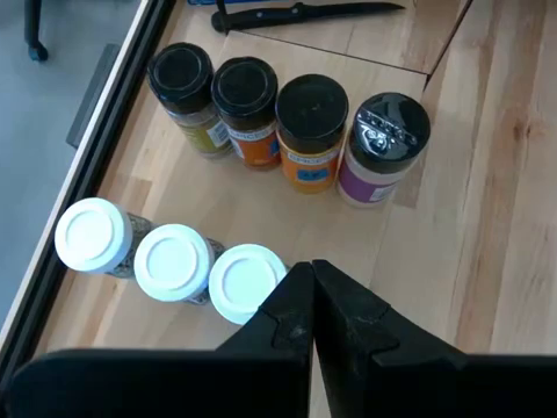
1. Estimate the camera's range to the surface at <262, 218>. [centimeters] Round it. Just the number.
33
2. The surface at <287, 204> further away than the surface at <14, 66>?
no
3. From this vantage point, how far off is the surface at <31, 38> (centimeters)? Round it. Just the number.
133
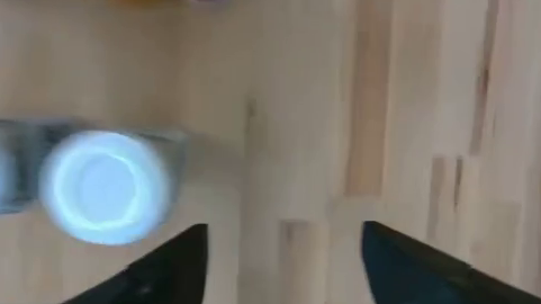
4. Estimate the camera's range to the surface at <379, 152>. [centimeters] Round it. Just the number.
31
5. The surface at <194, 287> further away than the surface at <79, 6>?
no
6. From this vantage point, how far off is the surface at <62, 244> (centimeters)? Round it. Just the number.
24
